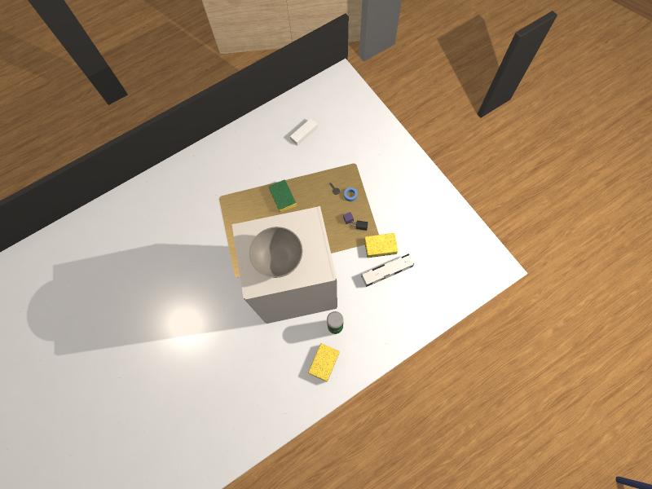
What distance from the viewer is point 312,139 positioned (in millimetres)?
1822

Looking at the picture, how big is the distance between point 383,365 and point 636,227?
1.73 meters

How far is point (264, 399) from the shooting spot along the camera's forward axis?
1.51 meters

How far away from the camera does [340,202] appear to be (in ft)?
5.67

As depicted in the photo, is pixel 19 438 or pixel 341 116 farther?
pixel 341 116

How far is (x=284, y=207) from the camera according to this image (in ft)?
5.56

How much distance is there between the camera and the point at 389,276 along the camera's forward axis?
5.320 ft

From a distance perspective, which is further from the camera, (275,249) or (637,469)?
(637,469)

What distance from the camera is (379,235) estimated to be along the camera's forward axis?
1.65 m

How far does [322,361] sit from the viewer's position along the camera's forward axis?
4.952ft

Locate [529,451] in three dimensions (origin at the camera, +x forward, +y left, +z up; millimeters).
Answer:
(2068, -908, -923)

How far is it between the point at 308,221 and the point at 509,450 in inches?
60.18

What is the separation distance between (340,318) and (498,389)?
1.13 m

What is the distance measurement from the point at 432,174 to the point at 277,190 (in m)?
0.59

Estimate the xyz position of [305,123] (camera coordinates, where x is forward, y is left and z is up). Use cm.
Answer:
(181.9, 8.2, 47.5)

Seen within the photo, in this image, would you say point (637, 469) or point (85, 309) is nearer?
point (85, 309)

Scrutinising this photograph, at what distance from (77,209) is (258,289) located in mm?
956

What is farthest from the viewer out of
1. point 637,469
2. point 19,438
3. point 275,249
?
point 637,469

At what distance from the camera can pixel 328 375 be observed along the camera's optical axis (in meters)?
1.49

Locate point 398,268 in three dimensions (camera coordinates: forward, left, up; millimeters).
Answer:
(1601, -252, -83)

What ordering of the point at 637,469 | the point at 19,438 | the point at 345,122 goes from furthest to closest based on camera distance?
the point at 637,469 > the point at 345,122 > the point at 19,438

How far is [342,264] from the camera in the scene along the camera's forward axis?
5.415 ft

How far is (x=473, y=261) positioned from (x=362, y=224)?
41.6 centimetres
